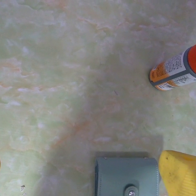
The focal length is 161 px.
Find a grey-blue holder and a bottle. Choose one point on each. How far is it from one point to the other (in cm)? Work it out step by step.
Grey-blue holder: at (127, 177), depth ≈ 24.9 cm
Bottle: at (181, 65), depth ≈ 24.1 cm
Offset in the image plane ≈ 19.0 cm
Depth offset = 24.9 - 24.1 = 0.8 cm
Distance = √(offset in the image plane² + depth offset²) = √(19.0² + 0.8²) = 19.0 cm
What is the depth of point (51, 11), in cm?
30.1
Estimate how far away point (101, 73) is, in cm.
29.9
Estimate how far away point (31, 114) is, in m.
0.262
